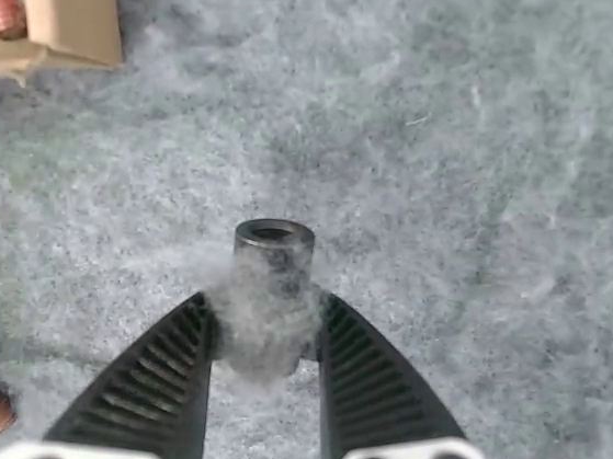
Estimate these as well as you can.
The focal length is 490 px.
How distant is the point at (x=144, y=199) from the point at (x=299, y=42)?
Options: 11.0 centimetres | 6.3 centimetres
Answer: 6.3 centimetres
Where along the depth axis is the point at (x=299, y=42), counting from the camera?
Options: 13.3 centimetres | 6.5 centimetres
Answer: 13.3 centimetres
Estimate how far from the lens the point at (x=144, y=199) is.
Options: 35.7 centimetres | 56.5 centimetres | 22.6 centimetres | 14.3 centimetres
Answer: 14.3 centimetres
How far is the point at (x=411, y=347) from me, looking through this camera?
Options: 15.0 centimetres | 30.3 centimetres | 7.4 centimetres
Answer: 15.0 centimetres
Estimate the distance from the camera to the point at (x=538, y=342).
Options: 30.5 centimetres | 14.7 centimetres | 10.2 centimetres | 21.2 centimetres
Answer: 14.7 centimetres
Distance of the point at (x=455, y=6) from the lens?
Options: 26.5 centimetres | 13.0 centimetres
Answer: 13.0 centimetres
